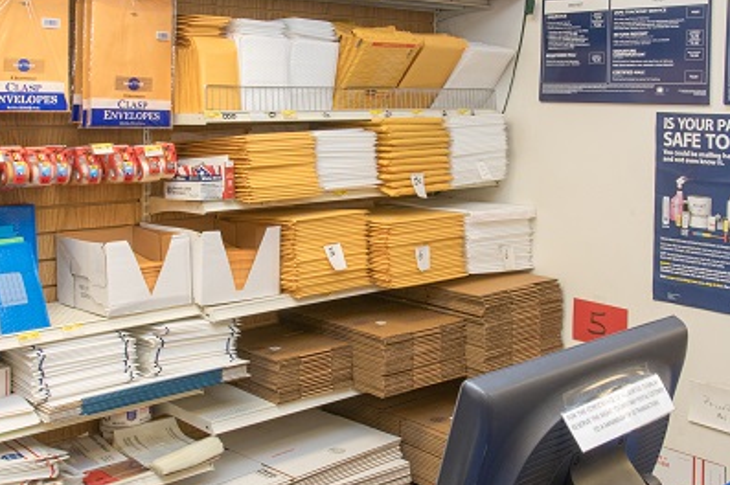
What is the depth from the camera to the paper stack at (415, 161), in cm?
318.2
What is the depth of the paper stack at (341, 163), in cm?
302.1
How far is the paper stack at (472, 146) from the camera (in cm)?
343.2
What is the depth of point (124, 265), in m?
2.645
